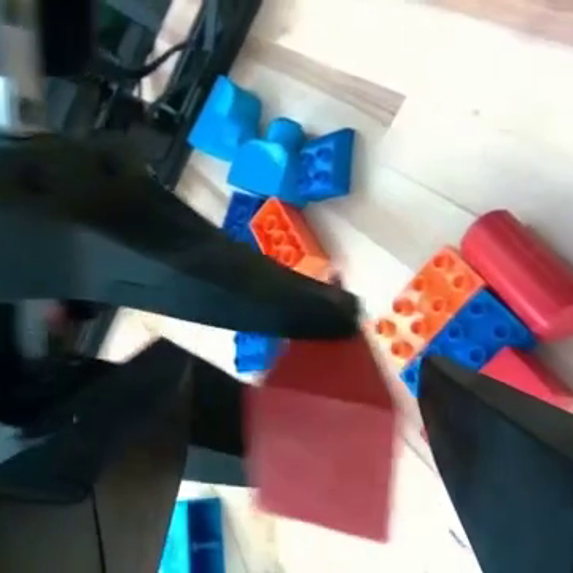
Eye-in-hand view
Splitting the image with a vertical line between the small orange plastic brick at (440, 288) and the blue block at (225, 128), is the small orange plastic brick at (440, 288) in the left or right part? Right.
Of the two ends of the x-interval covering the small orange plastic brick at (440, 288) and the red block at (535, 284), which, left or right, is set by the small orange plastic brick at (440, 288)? Left.
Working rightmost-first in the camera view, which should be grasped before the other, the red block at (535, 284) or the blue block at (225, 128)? The red block.
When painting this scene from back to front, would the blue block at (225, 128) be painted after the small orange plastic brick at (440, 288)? No.
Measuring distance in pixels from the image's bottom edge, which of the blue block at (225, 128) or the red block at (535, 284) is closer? The red block.
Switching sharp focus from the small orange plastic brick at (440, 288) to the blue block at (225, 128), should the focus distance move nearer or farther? Farther.
